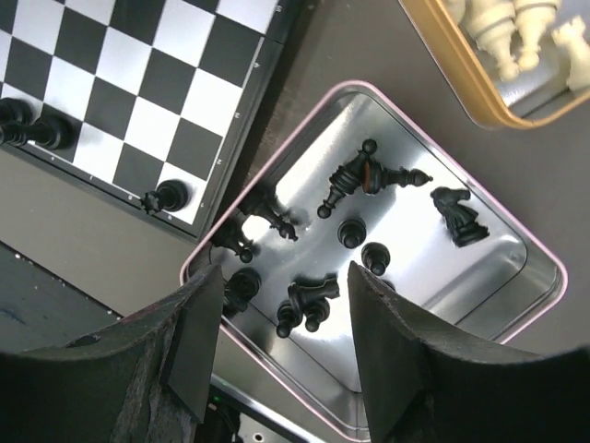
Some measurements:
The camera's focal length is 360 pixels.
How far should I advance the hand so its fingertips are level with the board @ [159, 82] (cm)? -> The approach-axis offset between the TCP and the board @ [159, 82] is 16.1 cm.
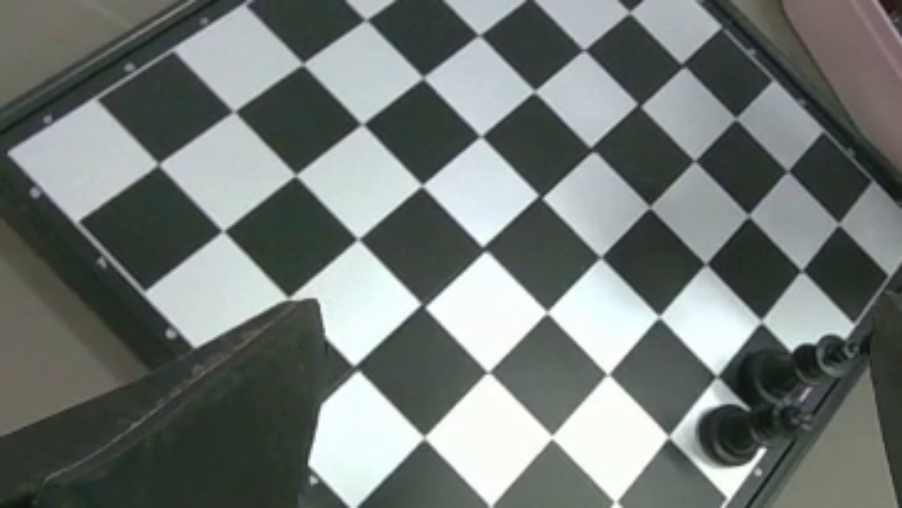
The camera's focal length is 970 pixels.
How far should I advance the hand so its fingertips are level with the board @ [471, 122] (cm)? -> The approach-axis offset between the TCP and the board @ [471, 122] is 21.0 cm.
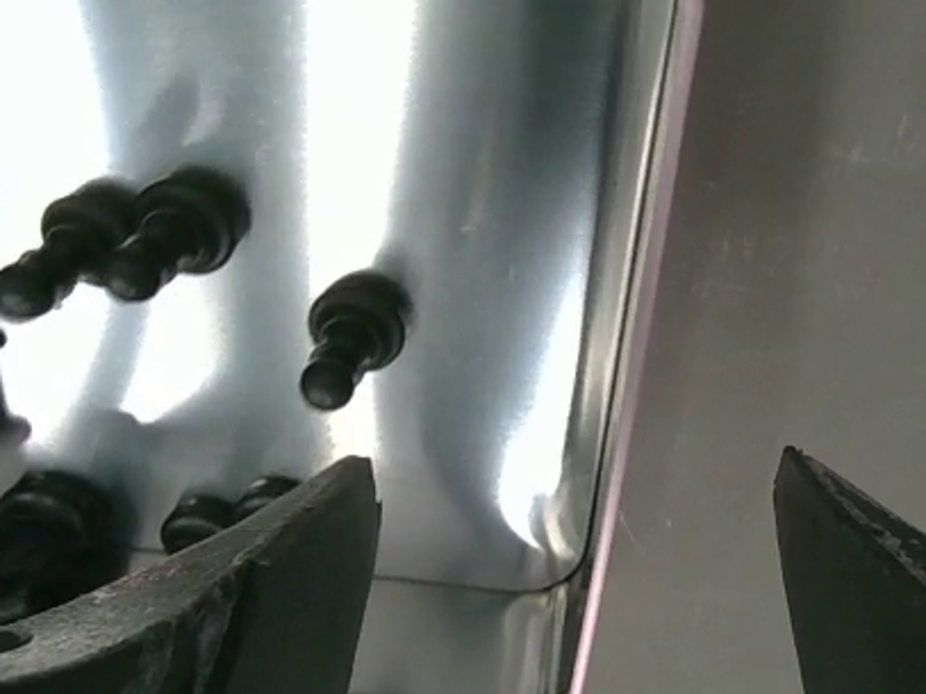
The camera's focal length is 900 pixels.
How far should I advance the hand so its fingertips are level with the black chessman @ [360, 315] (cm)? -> The approach-axis offset between the TCP and the black chessman @ [360, 315] is 4.6 cm.
